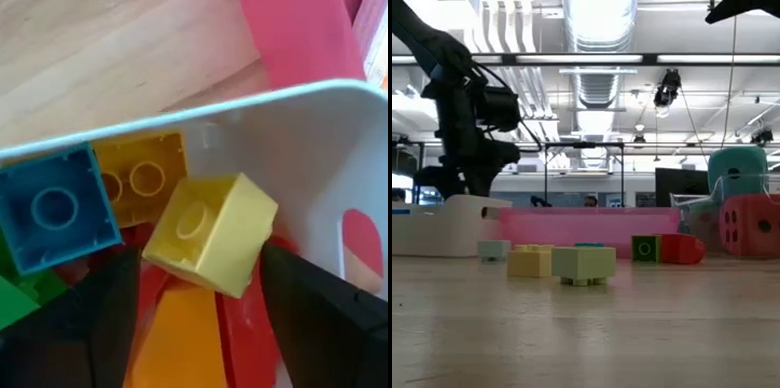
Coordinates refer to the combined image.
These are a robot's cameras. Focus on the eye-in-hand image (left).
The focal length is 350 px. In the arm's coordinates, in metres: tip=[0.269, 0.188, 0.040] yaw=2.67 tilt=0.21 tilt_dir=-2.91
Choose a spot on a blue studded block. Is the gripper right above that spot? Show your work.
Blue studded block: pixel (52, 208)
Going straight down, the gripper lands at: (203, 258)
Gap right in the image ≈ -0.045 m
Gap up in the image ≈ 0.016 m
Image right, in the arm's axes = (cos(yaw), sin(yaw)) = (cos(2.67), sin(2.67)) = (-0.891, 0.454)
Image up, in the arm's axes = (-sin(yaw), cos(yaw)) = (-0.454, -0.891)
Move = gap right · image right + gap up · image up = -0.045 · (-0.891, 0.454) + 0.016 · (-0.454, -0.891) = (0.033, -0.035) m
New position = tip + move = (0.269, 0.188) + (0.033, -0.035) = (0.302, 0.153) m
Distance to move = √(0.033² + (-0.035)²) = 0.048 m
Lined up (within 0.02 m)? 0.048 ≥ 0.02, so no
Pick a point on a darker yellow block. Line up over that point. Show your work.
Darker yellow block: pixel (138, 175)
Going straight down, the gripper lands at: (203, 258)
Gap right in the image ≈ -0.017 m
Gap up in the image ≈ 0.023 m
Image right, in the arm's axes = (cos(yaw), sin(yaw)) = (cos(2.67), sin(2.67)) = (-0.891, 0.454)
Image up, in the arm's axes = (-sin(yaw), cos(yaw)) = (-0.454, -0.891)
Move = gap right · image right + gap up · image up = -0.017 · (-0.891, 0.454) + 0.023 · (-0.454, -0.891) = (0.005, -0.028) m
New position = tip + move = (0.269, 0.188) + (0.005, -0.028) = (0.274, 0.160) m
Distance to move = √(0.005² + (-0.028)²) = 0.028 m
Lined up to begin with (within 0.02 m)? 0.028 ≥ 0.02, so no
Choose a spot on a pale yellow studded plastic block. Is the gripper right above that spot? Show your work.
Pale yellow studded plastic block: pixel (210, 234)
Going straight down, the gripper lands at: (203, 258)
Gap right in the image ≈ 0.000 m
Gap up in the image ≈ 0.011 m
Image right, in the arm's axes = (cos(yaw), sin(yaw)) = (cos(2.67), sin(2.67)) = (-0.891, 0.454)
Image up, in the arm's axes = (-sin(yaw), cos(yaw)) = (-0.454, -0.891)
Move = gap right · image right + gap up · image up = 0.000 · (-0.891, 0.454) + 0.011 · (-0.454, -0.891) = (-0.005, -0.010) m
New position = tip + move = (0.269, 0.188) + (-0.005, -0.010) = (0.264, 0.178) m
Distance to move = √((-0.005)² + (-0.010)²) = 0.011 m
Lined up (within 0.02 m)? 0.011 < 0.02, so yes
